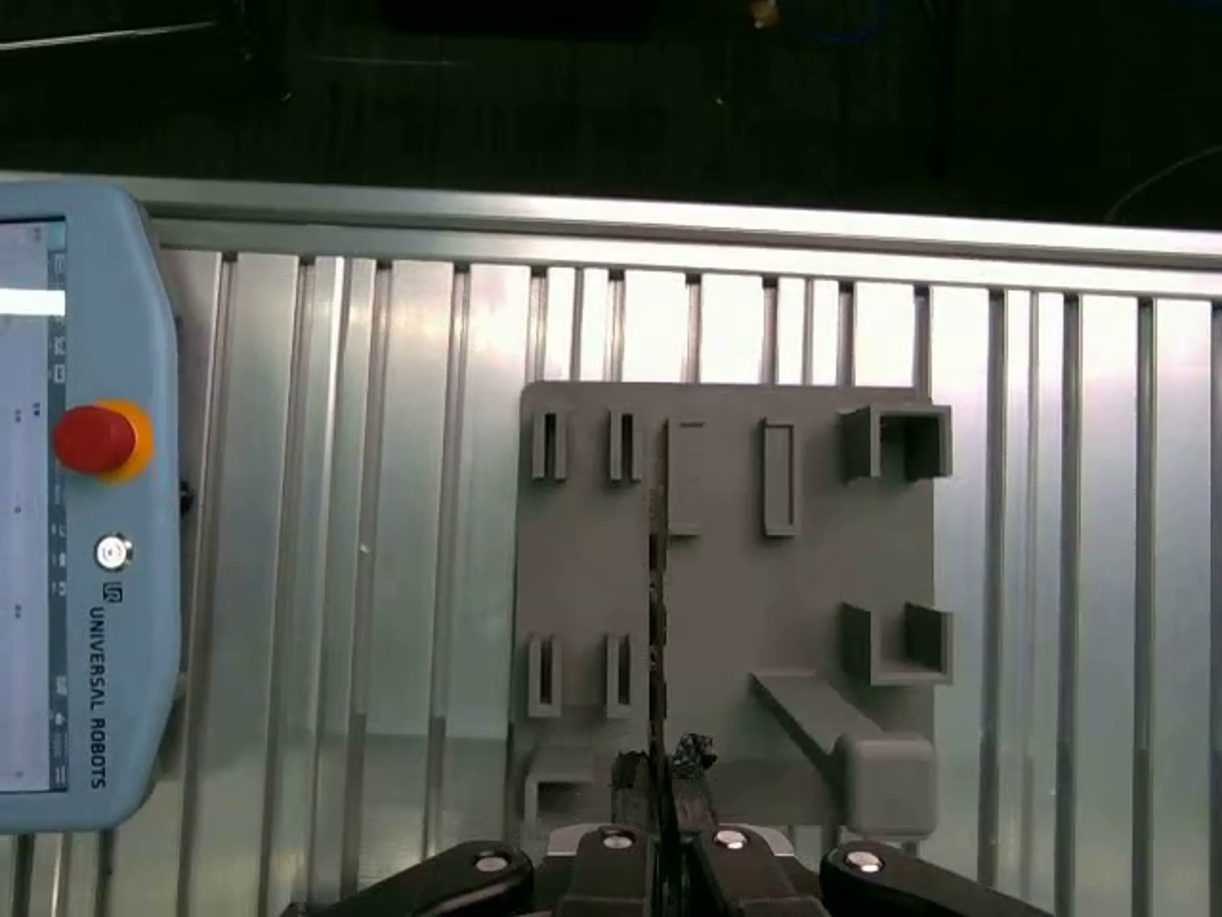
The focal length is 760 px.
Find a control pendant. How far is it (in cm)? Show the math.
Position in the image: (86, 633)
Edge pixels: (91, 186), (91, 830)
Size in the image = 830 - 186 = 644 px
Actual size ≈ 28.9 cm
Depth = focal length × actual size / size in the image = 760 × 28.9 / 644 = 34.1 cm
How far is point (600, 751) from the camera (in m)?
0.36
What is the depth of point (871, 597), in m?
0.37
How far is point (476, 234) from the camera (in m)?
0.39
